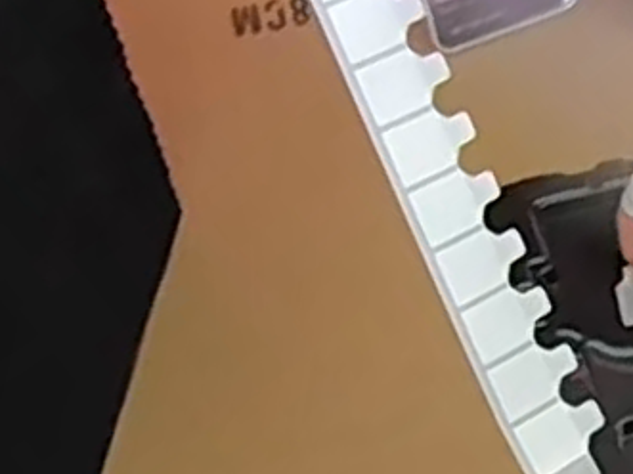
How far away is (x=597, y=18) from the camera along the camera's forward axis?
0.576m

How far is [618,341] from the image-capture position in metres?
0.502

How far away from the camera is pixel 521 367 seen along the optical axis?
14.83 inches

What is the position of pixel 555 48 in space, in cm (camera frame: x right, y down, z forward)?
(11.8, -9.3, 58.4)

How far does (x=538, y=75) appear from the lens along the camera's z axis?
0.584m

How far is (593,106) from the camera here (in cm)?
56.6

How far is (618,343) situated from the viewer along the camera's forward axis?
502 millimetres

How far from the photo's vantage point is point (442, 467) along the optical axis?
49.6cm

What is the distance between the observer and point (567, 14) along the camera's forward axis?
1.909 feet

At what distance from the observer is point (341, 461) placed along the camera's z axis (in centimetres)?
50.5

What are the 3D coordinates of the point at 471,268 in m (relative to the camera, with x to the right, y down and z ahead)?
(0.048, 0.010, 0.372)

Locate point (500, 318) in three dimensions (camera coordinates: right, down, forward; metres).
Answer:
(0.057, 0.025, 0.375)

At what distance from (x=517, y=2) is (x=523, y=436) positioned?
0.886 feet
